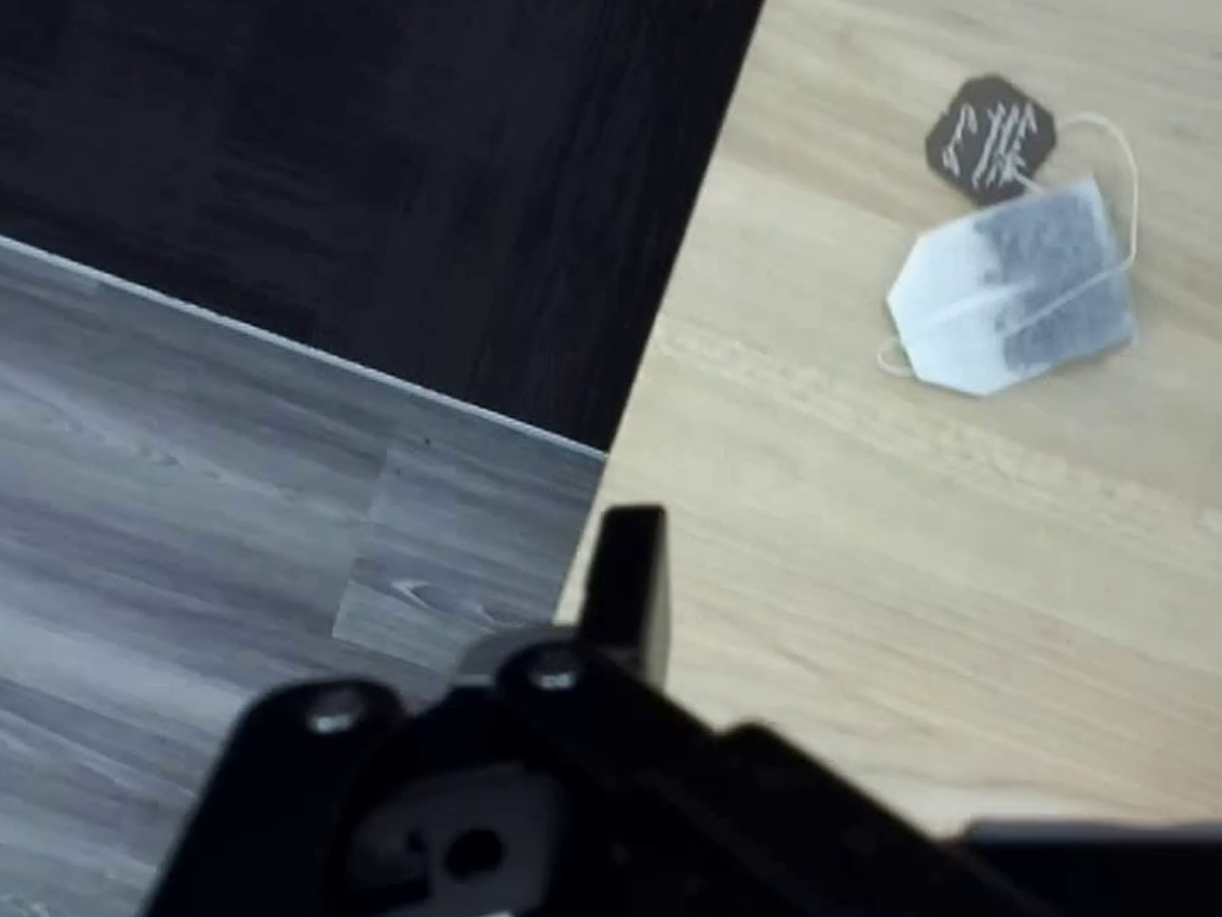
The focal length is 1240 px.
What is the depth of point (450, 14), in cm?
112.7
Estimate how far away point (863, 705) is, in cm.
34.0
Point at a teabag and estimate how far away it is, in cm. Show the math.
Pixel: (1012, 284)
Opposite edges: (898, 333), (1120, 253)
Size in the image = √((1120 - 898)² + (333 - 253)²) = 236 px
True size ≈ 5.8 cm
Depth = focal length · true size / size in the image = 1240 · 5.8 / 236 = 30.5 cm
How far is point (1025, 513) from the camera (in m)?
0.33
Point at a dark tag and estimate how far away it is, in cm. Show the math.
Pixel: (990, 145)
Opposite edges: (957, 187), (1024, 94)
Size in the image = √((1024 - 957)² + (187 - 94)²) = 115 px
True size ≈ 2.8 cm
Depth = focal length · true size / size in the image = 1240 · 2.8 / 115 = 30.2 cm
